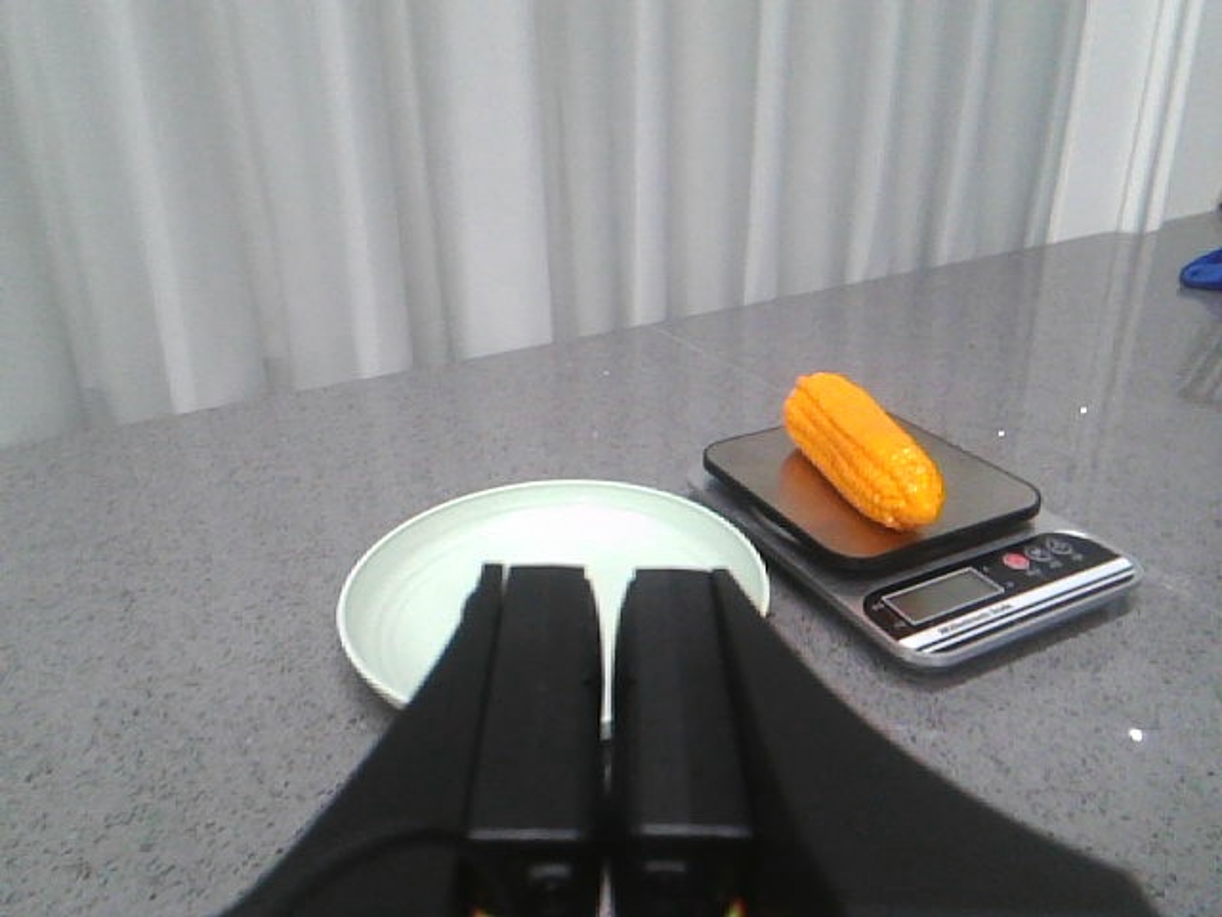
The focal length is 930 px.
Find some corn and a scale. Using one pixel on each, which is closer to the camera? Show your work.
Corn: pixel (837, 425), depth ~ 48.1 cm
Scale: pixel (969, 583), depth ~ 43.6 cm
Comparison: 43.6 < 48.1
Closer to the camera: scale
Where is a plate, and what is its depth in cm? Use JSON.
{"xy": [405, 593], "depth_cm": 46.5}
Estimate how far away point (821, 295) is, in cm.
95.9
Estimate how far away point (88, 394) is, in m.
0.71
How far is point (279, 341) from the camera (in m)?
0.77
